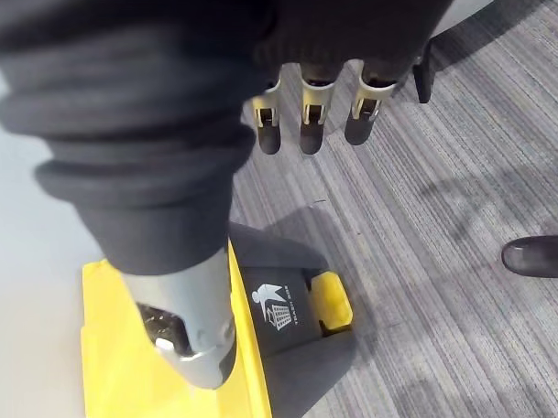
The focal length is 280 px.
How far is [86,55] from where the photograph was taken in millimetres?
40

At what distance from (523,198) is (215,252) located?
63.9cm

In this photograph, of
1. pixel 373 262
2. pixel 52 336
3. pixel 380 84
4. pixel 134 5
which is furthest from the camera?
pixel 373 262

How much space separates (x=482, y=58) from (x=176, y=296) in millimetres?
778

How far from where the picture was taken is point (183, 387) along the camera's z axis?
286mm

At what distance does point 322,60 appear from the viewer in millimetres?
64

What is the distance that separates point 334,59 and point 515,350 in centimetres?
62.1

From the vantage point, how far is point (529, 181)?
517 mm

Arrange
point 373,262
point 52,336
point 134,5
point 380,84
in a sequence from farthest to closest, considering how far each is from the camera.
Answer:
point 373,262, point 52,336, point 380,84, point 134,5

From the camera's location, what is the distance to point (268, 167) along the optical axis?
84.7 cm

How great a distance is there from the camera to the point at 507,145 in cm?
54.7

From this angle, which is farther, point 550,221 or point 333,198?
point 333,198

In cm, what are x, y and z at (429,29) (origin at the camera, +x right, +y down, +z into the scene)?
(3.1, -3.8, 6.1)

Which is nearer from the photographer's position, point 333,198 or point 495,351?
point 495,351

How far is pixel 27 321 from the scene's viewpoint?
426mm

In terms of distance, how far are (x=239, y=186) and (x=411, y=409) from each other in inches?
27.76

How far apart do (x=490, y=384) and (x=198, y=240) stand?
2.077 feet

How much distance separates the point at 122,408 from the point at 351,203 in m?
0.57

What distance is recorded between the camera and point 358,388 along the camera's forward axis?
1.880 ft

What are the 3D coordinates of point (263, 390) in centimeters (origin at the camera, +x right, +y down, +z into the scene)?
(-1.5, 17.8, 26.4)

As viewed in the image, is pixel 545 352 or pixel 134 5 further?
pixel 545 352

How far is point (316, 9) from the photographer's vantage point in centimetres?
4.9

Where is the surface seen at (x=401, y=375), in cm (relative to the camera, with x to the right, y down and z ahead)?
(24.0, 32.7, 54.0)
